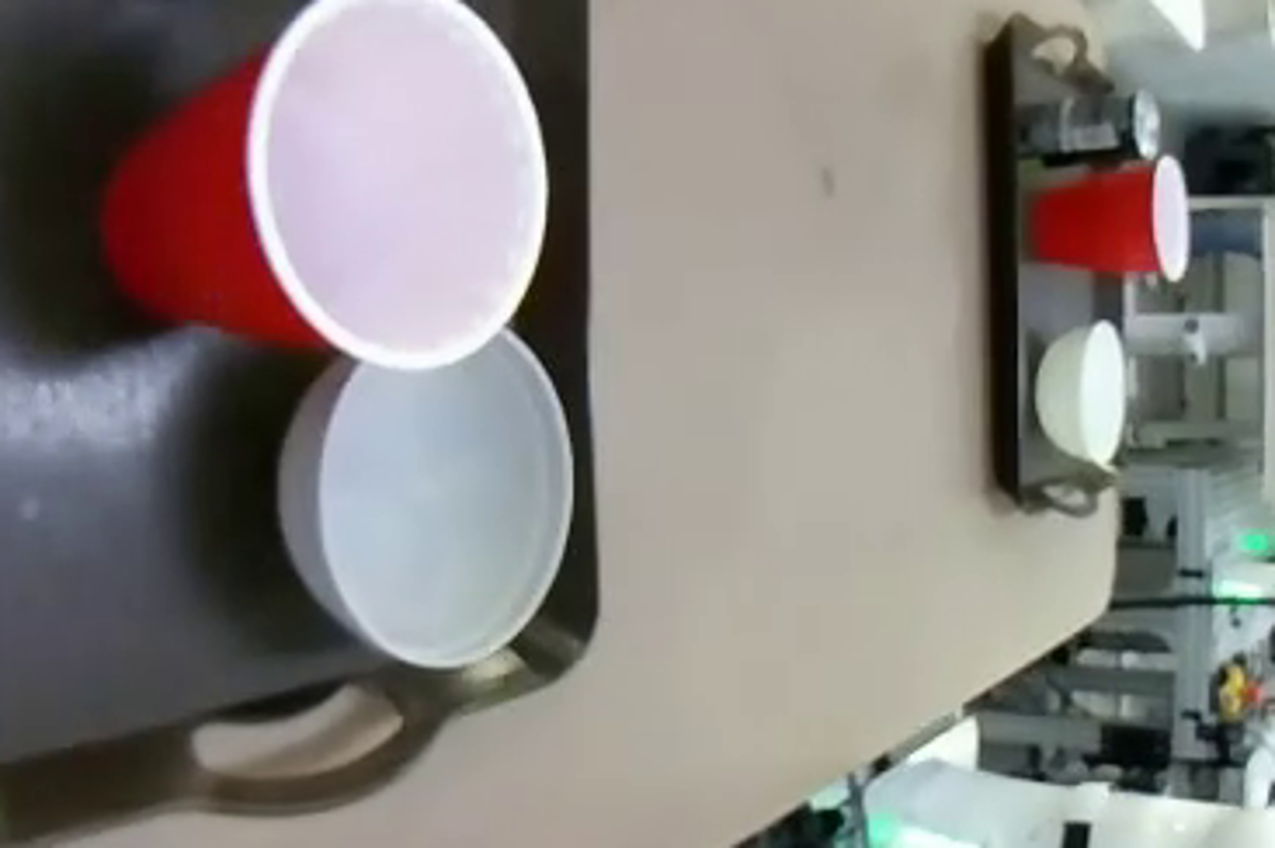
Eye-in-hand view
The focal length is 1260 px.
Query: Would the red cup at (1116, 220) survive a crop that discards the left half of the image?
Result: Yes
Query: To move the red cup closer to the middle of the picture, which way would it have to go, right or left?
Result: Left
